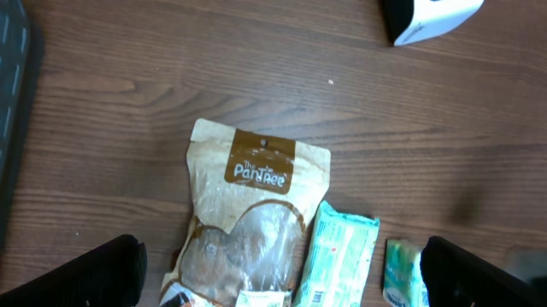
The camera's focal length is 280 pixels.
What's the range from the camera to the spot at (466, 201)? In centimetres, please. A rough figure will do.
36 centimetres

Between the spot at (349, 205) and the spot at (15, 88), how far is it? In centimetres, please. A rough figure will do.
35 centimetres

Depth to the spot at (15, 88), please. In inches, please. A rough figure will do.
10 inches

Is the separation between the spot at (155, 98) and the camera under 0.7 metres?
Yes

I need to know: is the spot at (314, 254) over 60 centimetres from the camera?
No

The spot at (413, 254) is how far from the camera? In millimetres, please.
304 millimetres

